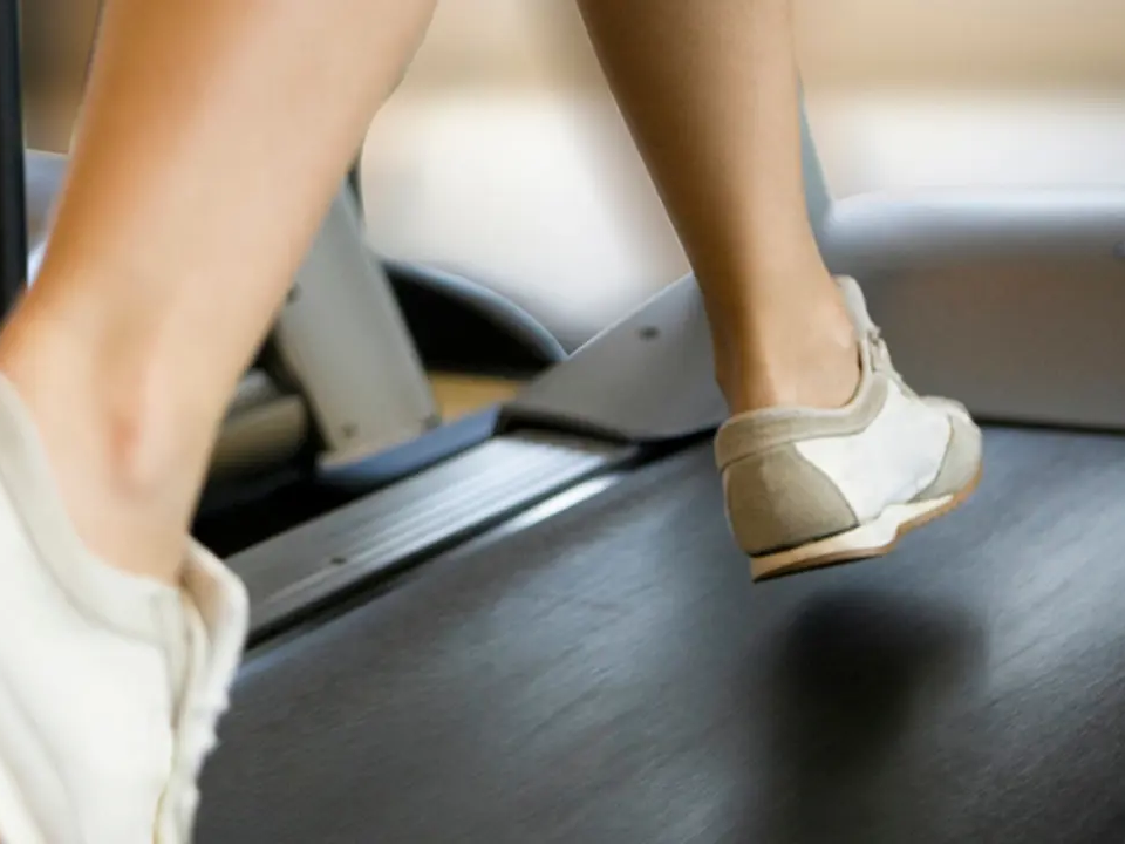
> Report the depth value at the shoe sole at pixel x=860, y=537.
roughly 1.71 m
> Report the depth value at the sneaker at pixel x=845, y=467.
roughly 1.70 m
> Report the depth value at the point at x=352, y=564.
roughly 2.08 m
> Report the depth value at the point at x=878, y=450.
roughly 1.72 m
